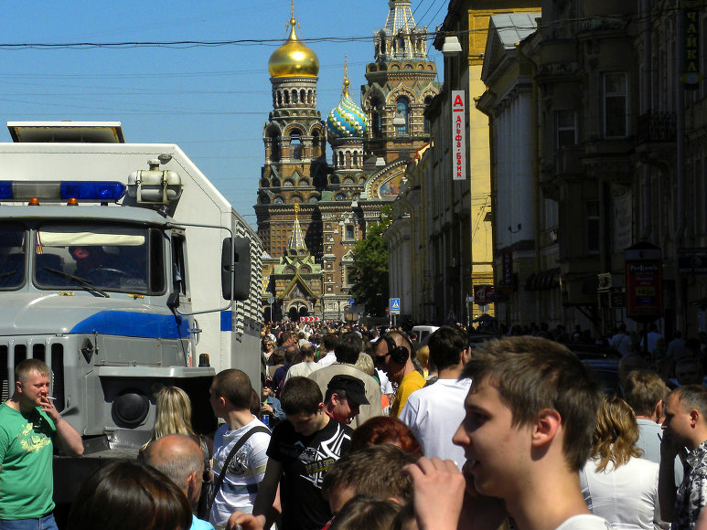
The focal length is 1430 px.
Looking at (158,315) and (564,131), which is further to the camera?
(564,131)

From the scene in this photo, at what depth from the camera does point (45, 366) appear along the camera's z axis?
8137 millimetres

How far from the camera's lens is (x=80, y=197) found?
39.5 ft

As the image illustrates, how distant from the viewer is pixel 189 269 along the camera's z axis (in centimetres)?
1293

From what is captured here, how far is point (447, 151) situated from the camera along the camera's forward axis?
7783 centimetres

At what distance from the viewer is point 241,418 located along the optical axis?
7.85 m

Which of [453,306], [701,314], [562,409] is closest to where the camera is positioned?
[562,409]

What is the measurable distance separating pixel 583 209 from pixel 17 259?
3169 centimetres

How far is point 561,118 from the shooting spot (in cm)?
4353

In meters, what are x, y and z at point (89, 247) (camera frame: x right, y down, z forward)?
(-2.19, -0.15, 11.76)

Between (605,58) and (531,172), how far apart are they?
15997mm

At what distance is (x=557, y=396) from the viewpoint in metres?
3.30

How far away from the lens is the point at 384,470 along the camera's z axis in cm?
461

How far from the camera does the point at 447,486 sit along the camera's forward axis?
10.9 ft

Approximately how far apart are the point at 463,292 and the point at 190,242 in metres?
60.7

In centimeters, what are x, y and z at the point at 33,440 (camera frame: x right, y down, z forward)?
(-185, 102, 821)

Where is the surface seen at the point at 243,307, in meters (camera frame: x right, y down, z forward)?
(-1.25, 0.48, 16.22)

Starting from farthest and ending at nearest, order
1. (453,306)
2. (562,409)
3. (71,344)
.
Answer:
(453,306) > (71,344) > (562,409)

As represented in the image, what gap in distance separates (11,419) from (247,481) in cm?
149

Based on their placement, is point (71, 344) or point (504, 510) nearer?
point (504, 510)

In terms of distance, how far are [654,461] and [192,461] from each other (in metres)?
2.62

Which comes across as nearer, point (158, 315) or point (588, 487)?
point (588, 487)

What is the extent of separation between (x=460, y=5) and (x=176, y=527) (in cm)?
6701
